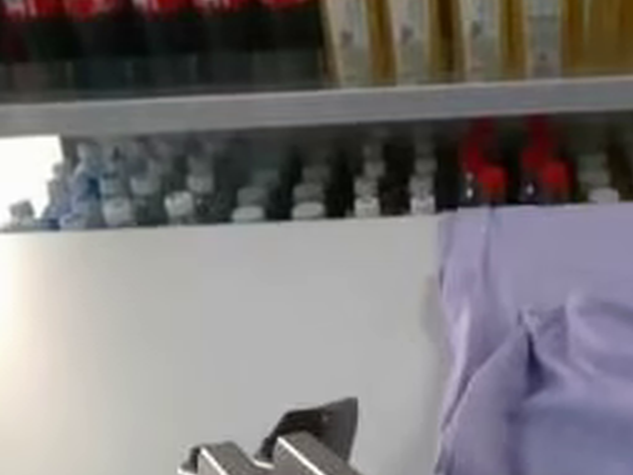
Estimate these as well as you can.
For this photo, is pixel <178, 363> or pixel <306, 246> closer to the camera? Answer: Pixel <178, 363>
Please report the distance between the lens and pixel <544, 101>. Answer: 35.6 inches
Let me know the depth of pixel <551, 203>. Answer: 37.7 inches
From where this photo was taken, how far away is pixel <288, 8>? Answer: 36.7 inches
